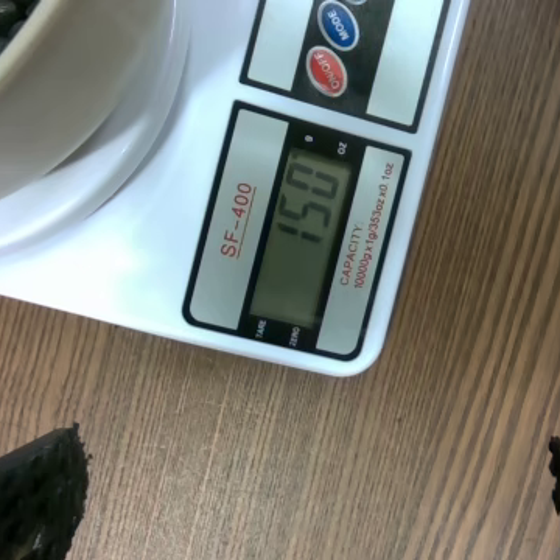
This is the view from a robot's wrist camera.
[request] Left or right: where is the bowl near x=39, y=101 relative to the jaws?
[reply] Left.
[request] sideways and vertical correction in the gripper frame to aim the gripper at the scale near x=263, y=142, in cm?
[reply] 2.0cm to the left; 4.3cm up.
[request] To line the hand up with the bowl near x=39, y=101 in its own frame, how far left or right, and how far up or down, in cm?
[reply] 4.5cm to the left; 6.3cm up.
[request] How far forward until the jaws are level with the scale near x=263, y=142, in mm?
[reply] Approximately 82mm.
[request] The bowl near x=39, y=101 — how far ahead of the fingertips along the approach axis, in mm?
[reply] Approximately 13mm.
